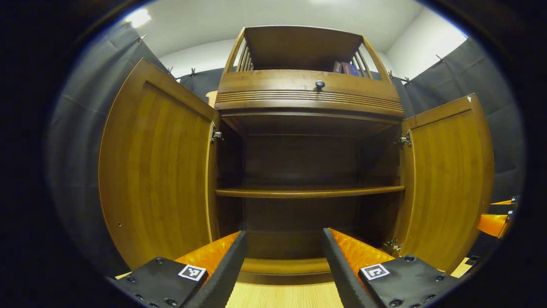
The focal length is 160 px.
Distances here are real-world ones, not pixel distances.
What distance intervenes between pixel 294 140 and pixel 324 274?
26.73 inches

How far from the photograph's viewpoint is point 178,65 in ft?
4.237

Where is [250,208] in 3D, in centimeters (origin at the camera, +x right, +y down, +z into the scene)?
(-12.0, 30.8, 75.2)

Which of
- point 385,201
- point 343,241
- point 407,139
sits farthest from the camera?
point 385,201

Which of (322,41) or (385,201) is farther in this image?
(322,41)

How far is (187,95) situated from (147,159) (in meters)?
0.160

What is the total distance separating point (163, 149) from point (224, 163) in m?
0.252

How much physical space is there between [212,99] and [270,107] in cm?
90.1

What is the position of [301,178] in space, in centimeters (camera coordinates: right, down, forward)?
(13.5, 13.6, 76.1)

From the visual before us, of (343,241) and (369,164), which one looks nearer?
(343,241)

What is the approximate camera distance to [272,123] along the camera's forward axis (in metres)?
0.533

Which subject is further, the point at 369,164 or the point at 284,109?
the point at 369,164

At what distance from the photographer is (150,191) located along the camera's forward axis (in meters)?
0.183

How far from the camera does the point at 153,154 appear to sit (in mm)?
197

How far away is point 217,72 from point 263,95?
1.109 meters

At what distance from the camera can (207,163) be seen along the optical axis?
35.9cm

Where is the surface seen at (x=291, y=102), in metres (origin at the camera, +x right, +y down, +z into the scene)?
(0.046, -0.158, 0.410)

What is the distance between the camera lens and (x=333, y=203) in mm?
733

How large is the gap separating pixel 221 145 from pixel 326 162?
0.522 metres

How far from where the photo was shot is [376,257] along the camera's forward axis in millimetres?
70

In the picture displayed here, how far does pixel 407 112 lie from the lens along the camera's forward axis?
981 mm

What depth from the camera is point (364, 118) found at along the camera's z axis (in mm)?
400

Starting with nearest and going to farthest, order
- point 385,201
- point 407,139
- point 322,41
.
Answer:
point 407,139 → point 385,201 → point 322,41
